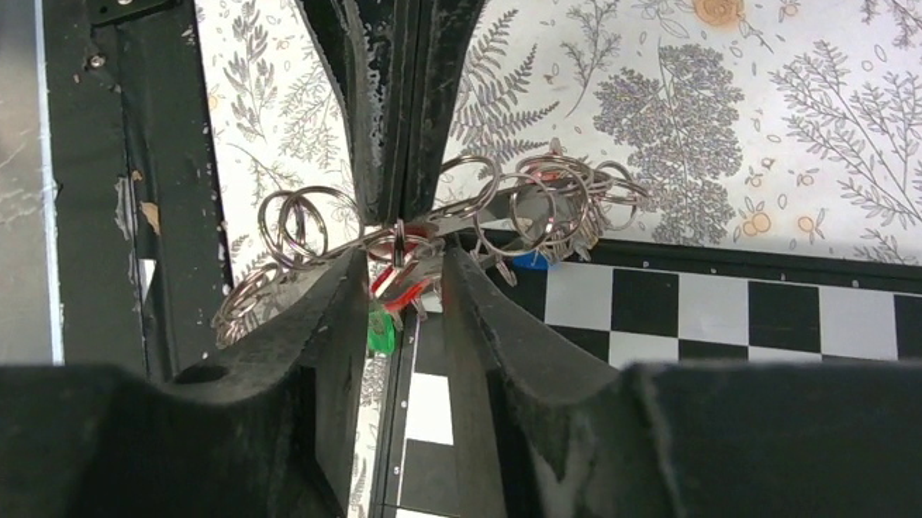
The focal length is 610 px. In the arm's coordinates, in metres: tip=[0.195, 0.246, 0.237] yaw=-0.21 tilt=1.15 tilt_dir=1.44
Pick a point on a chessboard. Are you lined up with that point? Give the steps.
Chessboard: at (648, 306)
Going straight down, the gripper lands at: (470, 317)
Error right in the picture ≈ 0.099 m
Error up in the picture ≈ 0.004 m
Picture right, in the arm's axes = (cos(yaw), sin(yaw)) = (cos(-0.21), sin(-0.21)) = (0.978, -0.208)
Picture up, in the arm's axes = (-sin(yaw), cos(yaw)) = (0.208, 0.978)
Move = error right × picture right + error up × picture up = 0.099 × (0.978, -0.208) + 0.004 × (0.208, 0.978) = (0.098, -0.017) m
Target = tip + move = (0.195, 0.246) + (0.098, -0.017) = (0.293, 0.229) m
Distance to move = √(0.098² + (-0.017)²) = 0.099 m
Lined up (within 0.02 m)? 0.099 ≥ 0.02, so no
